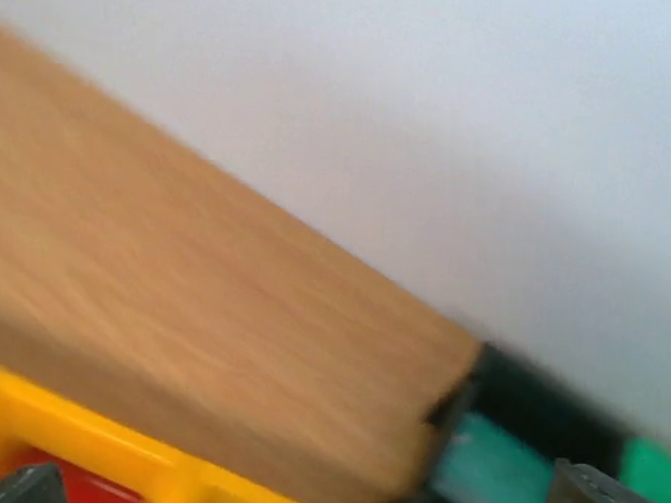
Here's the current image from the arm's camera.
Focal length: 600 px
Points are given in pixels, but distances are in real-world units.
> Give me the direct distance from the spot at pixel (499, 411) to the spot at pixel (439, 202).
16.4 centimeters
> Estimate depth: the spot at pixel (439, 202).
46.9 centimeters
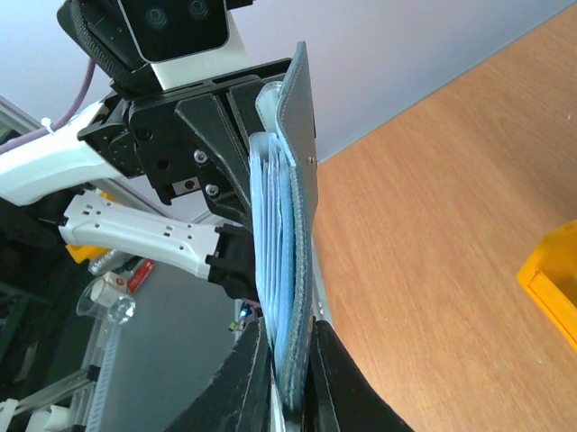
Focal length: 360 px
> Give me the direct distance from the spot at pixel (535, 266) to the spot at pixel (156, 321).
66.6 centimeters
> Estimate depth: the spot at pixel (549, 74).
50.8 centimeters
